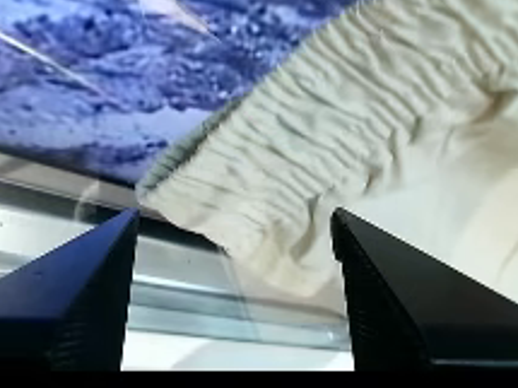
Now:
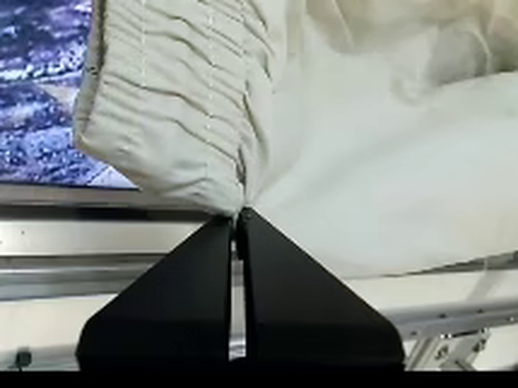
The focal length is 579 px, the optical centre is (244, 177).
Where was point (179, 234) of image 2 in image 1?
[236, 271]
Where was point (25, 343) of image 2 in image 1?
out of view
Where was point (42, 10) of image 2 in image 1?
out of view
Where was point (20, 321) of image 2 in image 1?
out of view
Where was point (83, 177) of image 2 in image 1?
[124, 165]
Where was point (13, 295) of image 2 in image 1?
out of view
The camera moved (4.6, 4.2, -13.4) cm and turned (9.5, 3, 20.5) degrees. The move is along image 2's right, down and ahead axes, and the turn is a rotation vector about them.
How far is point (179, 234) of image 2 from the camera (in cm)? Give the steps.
Match in image 1: (236, 271)
Lens distortion: small
Corrected for the turn = (236, 271) rotated by (-9.5, -3, -20.5) degrees = (258, 373)
Shift in y = 373 - 234 = 139 px
Pixels from centre = 373 - 177 = 196 px
Depth = (focal length * move down - pixels from centre * move ahead) / shift = (579 * 4.2 - 196 * (-13.4)) / 139 = (2431.8 - (-2626.4)) / 139 = 5058.2 / 139 = 36.4 cm
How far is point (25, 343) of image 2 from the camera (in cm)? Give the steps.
Match in image 1: out of view, so can't triangulate
Depth by eye ≈ 34.4 cm
